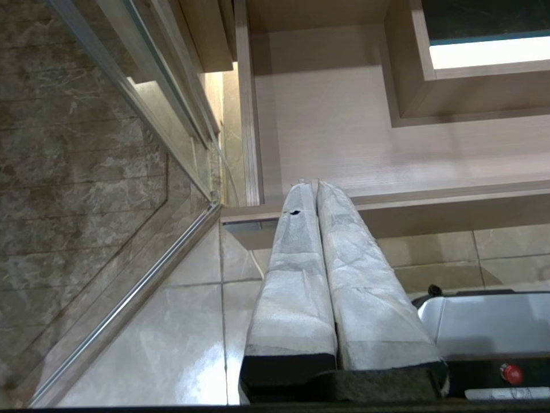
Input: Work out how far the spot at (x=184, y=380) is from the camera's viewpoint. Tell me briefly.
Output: Measured from the camera, the spot at (x=184, y=380) is 77.8 cm away.
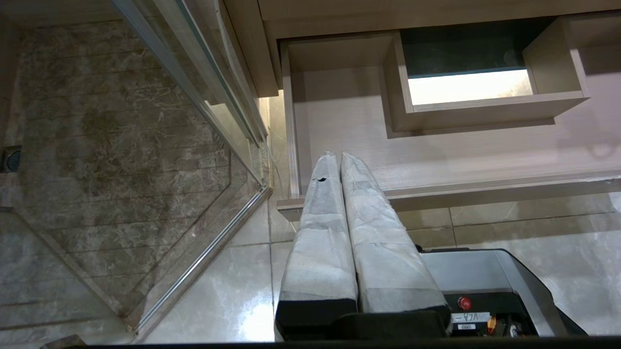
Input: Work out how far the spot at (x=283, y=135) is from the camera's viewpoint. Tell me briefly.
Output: Measured from the camera, the spot at (x=283, y=135) is 106.7 cm away.
